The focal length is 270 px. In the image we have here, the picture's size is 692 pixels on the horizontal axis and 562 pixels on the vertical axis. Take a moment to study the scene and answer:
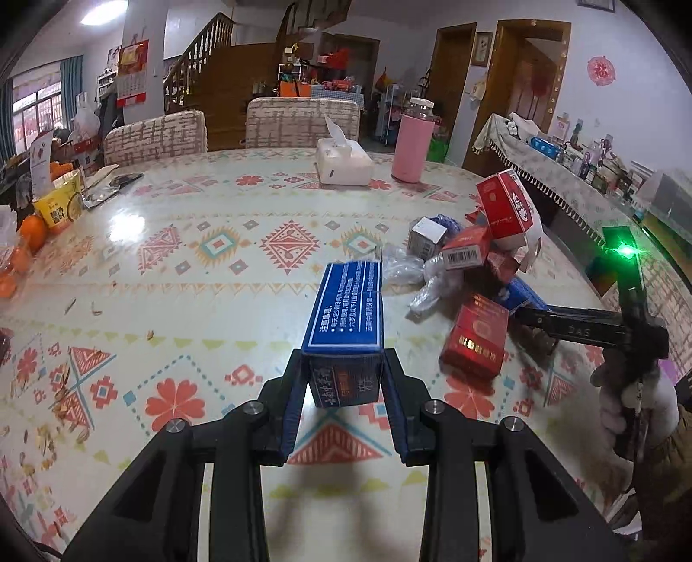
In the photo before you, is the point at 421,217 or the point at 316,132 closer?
the point at 421,217

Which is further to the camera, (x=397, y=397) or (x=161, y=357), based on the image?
(x=161, y=357)

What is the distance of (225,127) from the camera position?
2.67 meters

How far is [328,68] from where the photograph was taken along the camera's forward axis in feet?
7.61

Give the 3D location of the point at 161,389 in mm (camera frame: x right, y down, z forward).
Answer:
(-151, 84, 169)

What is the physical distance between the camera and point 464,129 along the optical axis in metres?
2.39

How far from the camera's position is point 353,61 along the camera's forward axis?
3439 mm

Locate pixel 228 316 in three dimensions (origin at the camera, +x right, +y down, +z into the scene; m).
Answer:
(-0.110, 0.027, 0.234)

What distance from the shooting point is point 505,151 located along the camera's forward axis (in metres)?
1.29

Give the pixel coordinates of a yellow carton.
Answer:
(59,205)

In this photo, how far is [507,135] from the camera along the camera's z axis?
1245 mm

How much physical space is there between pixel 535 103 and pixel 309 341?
2964 mm

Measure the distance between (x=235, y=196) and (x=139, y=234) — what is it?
0.17 metres

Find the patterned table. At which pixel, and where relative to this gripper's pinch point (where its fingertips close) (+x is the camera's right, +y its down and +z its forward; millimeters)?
(195,311), offset (-146, -12, 101)

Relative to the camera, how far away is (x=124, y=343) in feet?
0.62

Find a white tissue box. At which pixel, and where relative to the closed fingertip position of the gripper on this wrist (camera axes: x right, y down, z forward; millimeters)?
(344, 162), offset (0, -257, 304)

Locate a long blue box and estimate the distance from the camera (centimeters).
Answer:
[347,303], 12.7 centimeters

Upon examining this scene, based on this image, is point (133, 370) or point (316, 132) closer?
point (133, 370)

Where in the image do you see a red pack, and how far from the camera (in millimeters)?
(474, 342), 213 millimeters

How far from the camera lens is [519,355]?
237 mm

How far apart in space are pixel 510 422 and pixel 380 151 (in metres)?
3.75

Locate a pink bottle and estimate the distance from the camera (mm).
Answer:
[410,142], 466 mm

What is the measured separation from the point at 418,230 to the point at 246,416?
0.887 feet
